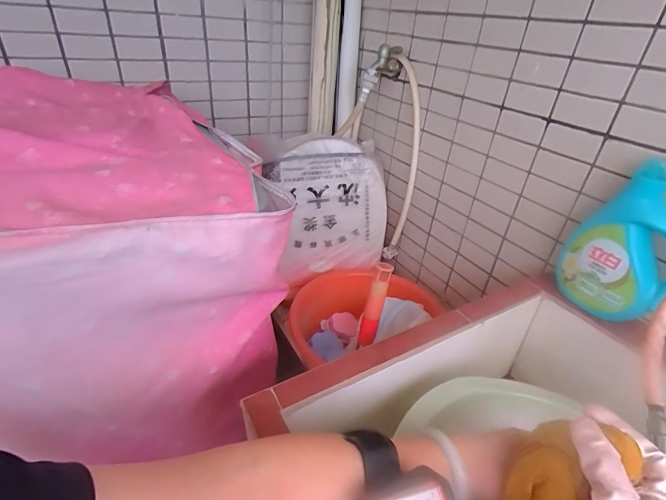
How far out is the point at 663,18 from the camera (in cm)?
49.2

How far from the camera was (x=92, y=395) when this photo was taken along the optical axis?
468mm

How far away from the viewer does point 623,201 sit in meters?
0.526

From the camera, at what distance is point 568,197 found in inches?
25.55

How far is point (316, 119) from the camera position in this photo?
110.9 centimetres

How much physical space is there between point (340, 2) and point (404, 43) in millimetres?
208

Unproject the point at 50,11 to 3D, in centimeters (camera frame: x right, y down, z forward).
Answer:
(-54.4, -46.1, 72.6)

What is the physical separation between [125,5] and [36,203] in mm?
576

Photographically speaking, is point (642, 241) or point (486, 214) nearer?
point (642, 241)

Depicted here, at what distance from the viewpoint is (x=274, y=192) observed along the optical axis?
1.963 feet

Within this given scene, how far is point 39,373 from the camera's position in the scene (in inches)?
16.83

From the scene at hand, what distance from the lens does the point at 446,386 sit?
1.575 feet

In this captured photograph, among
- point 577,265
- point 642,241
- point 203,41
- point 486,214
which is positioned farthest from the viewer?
point 203,41

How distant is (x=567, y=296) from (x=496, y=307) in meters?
0.140

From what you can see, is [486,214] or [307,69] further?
[307,69]

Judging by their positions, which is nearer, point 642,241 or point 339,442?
point 339,442

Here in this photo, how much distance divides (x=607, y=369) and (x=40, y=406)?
0.799 meters

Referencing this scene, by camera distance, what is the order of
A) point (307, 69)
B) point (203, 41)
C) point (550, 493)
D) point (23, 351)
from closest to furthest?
point (550, 493) → point (23, 351) → point (203, 41) → point (307, 69)

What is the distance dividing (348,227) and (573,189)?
1.717 ft

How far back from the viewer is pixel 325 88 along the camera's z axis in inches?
41.44

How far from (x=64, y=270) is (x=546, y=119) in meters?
0.740

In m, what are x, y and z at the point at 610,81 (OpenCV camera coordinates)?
(0.412, -0.250, 0.558)

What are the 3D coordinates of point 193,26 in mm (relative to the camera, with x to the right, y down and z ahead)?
(-318, -511, 861)
